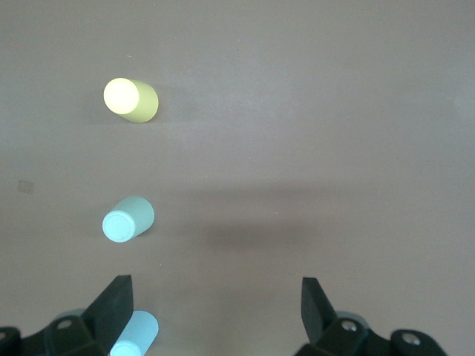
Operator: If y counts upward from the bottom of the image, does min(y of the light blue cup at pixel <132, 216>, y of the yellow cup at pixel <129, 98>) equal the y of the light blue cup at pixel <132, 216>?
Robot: Yes
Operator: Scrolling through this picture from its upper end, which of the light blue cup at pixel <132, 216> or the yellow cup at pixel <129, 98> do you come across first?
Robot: The yellow cup
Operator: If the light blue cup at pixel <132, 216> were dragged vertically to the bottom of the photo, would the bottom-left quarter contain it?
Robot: Yes
